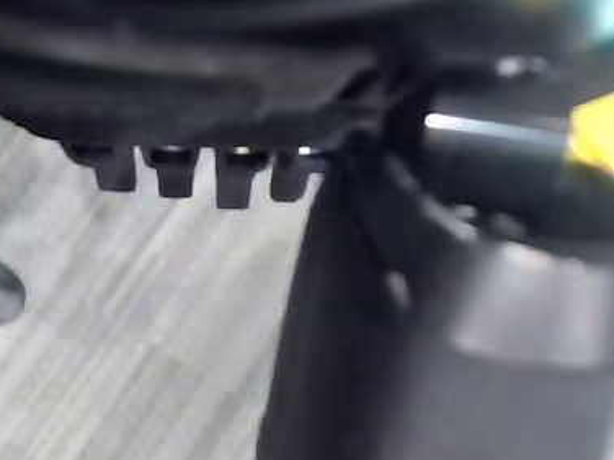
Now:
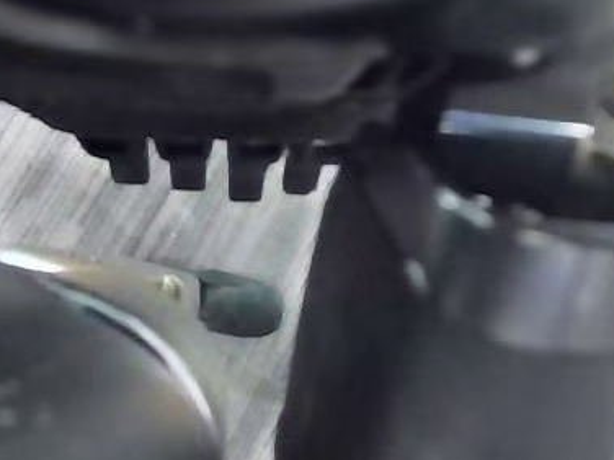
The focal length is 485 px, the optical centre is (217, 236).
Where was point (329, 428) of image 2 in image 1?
on the gripper
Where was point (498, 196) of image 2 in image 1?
on the gripper
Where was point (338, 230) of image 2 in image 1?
on the gripper
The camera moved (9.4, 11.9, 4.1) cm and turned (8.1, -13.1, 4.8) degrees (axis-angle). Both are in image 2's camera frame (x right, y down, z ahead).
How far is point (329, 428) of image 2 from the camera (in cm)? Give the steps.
Match in image 1: it moves with the camera, so can't triangulate
Depth ≈ 6.1 cm
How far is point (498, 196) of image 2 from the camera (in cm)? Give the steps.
Match in image 1: it moves with the camera, so can't triangulate
Depth ≈ 4.7 cm
